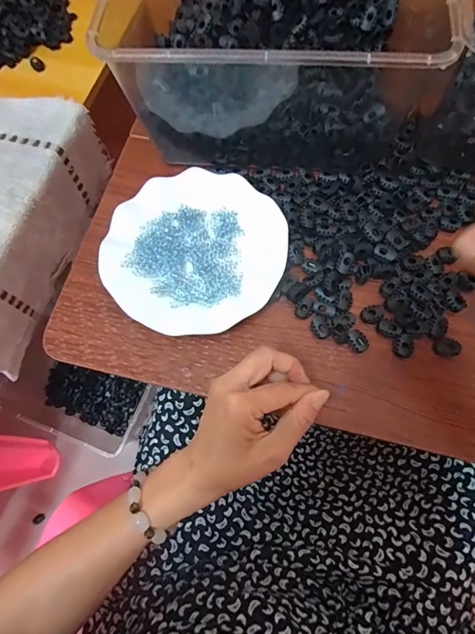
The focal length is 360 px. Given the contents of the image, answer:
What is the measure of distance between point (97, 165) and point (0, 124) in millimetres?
134

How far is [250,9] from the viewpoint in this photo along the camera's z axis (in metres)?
0.384

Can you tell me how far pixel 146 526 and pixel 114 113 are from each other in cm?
58.2

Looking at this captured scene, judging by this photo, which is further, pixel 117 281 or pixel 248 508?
pixel 248 508

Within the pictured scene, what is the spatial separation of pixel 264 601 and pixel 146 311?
11.80 inches

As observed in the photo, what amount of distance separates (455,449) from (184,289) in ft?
0.957

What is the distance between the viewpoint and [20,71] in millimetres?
532

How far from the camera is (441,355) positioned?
33.7 cm

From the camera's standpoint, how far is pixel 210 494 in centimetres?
27.3

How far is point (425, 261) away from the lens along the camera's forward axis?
1.192 feet

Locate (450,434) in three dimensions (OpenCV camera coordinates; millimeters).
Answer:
(191, 105, 321)

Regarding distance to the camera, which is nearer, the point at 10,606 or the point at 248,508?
the point at 10,606

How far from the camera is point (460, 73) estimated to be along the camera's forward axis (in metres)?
0.346

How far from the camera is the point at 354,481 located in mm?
478

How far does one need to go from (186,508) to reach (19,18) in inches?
27.34

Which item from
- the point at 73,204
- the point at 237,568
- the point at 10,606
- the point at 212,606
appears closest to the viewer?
the point at 10,606

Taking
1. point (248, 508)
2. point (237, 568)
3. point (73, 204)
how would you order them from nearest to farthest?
point (237, 568)
point (248, 508)
point (73, 204)

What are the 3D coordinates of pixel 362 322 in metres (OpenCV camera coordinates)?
(0.124, 0.005, 0.354)

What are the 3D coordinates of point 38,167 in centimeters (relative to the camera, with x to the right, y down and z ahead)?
(-26.2, -19.7, 46.9)

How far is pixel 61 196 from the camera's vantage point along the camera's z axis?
1.629ft

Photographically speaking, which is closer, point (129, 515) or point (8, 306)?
point (129, 515)

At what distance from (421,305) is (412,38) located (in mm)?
289

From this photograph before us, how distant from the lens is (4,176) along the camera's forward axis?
0.465m
